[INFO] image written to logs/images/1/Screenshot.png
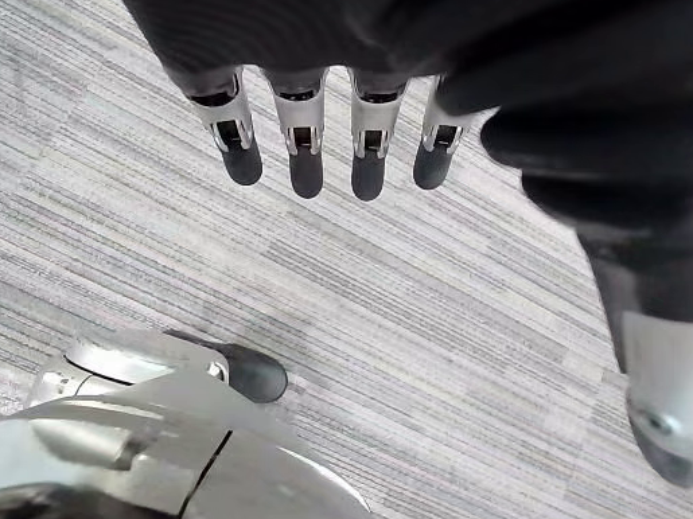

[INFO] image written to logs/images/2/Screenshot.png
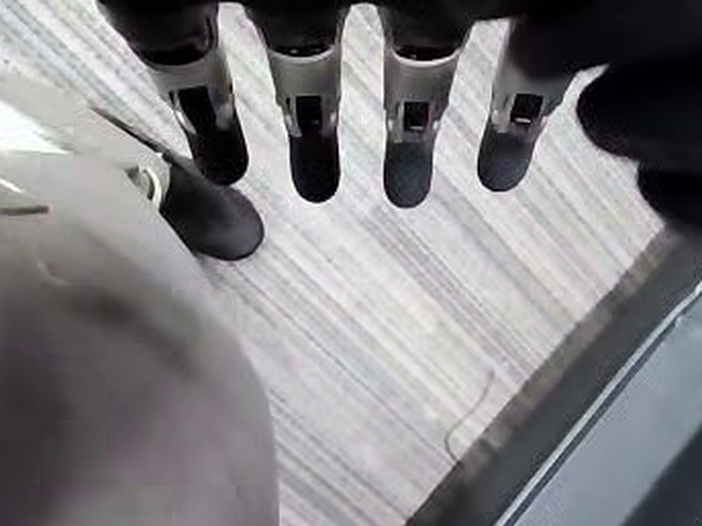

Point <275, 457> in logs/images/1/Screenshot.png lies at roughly 154 millimeters from the camera.
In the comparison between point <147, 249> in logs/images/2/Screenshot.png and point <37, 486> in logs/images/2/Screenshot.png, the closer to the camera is point <37, 486> in logs/images/2/Screenshot.png.
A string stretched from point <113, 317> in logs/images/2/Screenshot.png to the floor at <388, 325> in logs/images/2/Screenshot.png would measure 488 millimeters.
